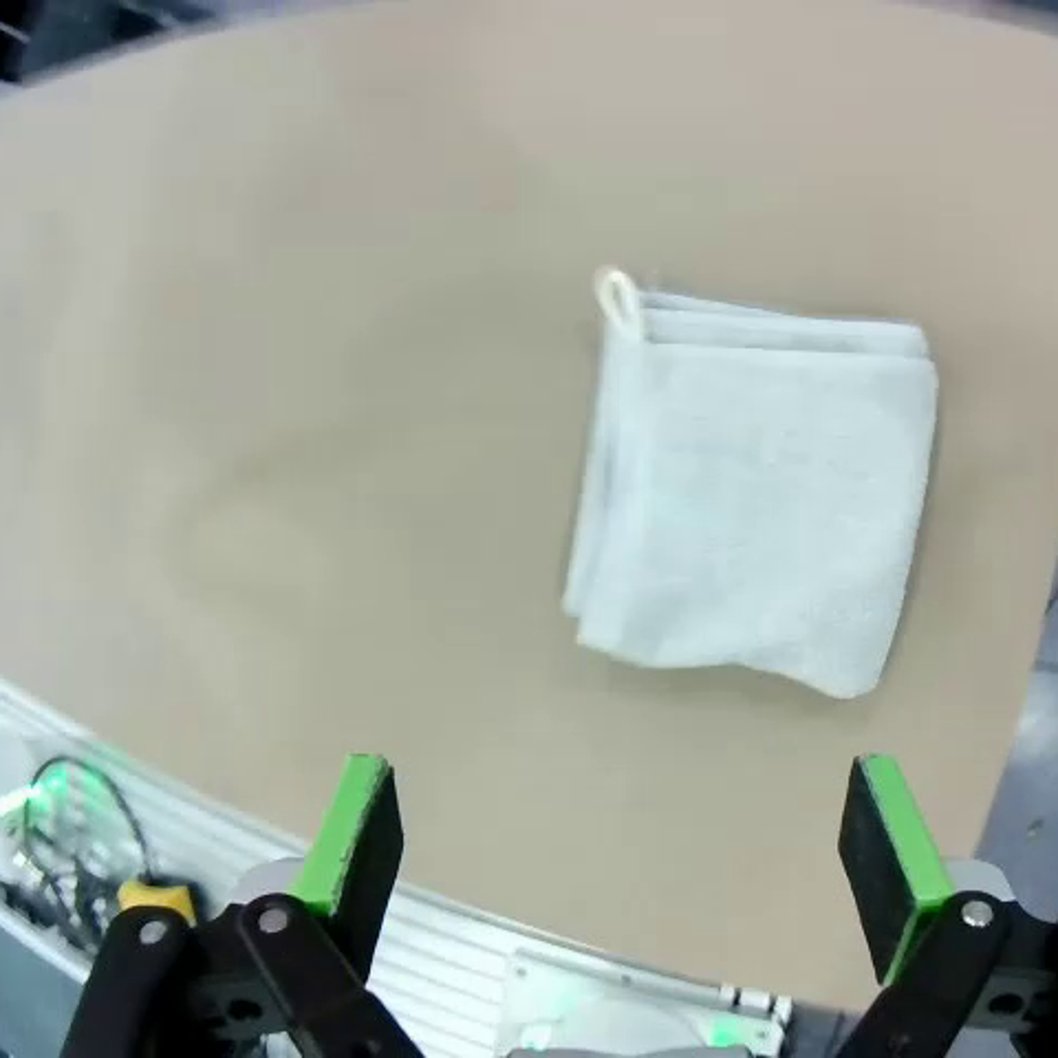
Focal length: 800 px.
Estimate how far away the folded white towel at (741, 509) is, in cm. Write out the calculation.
Real span ≈ 18.3 cm
Edge pixels: (716, 665), (773, 312)
Span in the image = √((773 − 716)² + (665 − 312)²) = 358 px
Depth = focal length × real span ÷ span in the image = 800 × 18.3 ÷ 358 = 40.9 cm
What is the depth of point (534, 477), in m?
0.45
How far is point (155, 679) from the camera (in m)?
0.53
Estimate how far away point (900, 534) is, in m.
0.37
